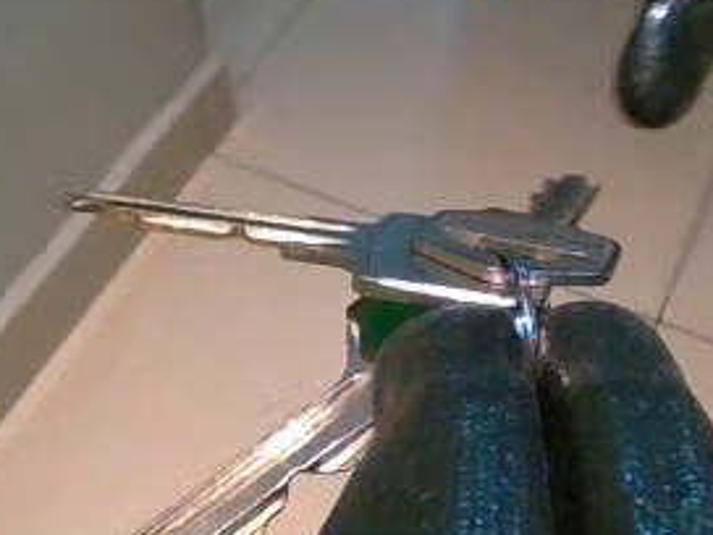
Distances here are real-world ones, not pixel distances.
Q: Pixel [74, 310] to pixel [66, 253], how far? Roughly is fine. Spell it out.
A: three inches
Q: At what distance from the camera does pixel [66, 253] appear? Roughly is fine. Spell it out.
A: thirty-nine inches
Q: What distance separates pixel [200, 32] from pixel [266, 184]? Roughly is fine. Spell it out.
A: seven inches
Q: Depth reading at pixel [200, 32]? Roughly is fine. Spell it out.
A: forty-two inches
Q: What's the distance to pixel [74, 310] from the camera position? Roughly is fine. Spell it out.
A: forty-one inches
Q: How far from the camera would you say pixel [142, 148] is? Roughly is fine. Spell it out.
A: forty-one inches
